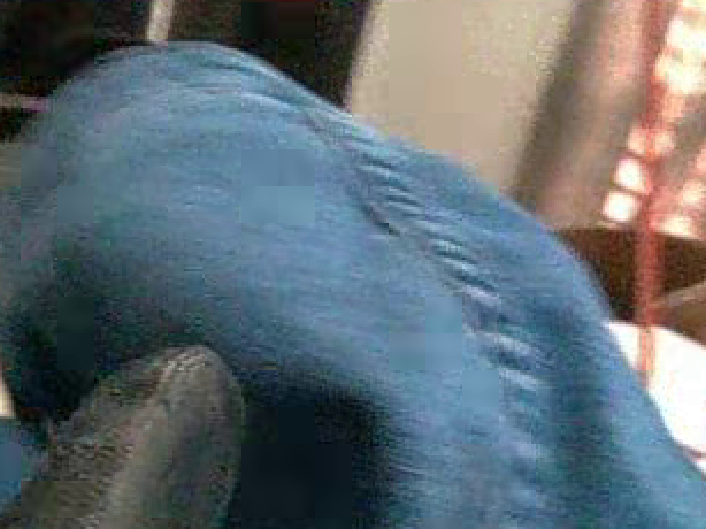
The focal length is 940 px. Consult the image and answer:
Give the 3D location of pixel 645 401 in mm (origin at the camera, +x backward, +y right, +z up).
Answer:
(-160, 52, -24)

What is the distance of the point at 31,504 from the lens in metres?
0.070

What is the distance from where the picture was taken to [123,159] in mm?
182

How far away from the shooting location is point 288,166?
183 millimetres

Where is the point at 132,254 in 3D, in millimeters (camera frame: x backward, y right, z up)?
(-144, -33, 1)

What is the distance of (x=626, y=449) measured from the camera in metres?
0.144

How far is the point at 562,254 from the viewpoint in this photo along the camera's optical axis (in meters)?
0.184

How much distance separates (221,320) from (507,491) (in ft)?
0.159

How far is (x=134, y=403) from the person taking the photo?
0.085m

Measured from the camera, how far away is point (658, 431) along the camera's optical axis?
0.510ft

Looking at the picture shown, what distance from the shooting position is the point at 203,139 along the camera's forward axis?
0.614 feet

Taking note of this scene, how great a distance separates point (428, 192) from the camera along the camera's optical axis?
19.1cm

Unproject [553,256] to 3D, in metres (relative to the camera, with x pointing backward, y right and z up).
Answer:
(-0.181, 0.039, 0.001)
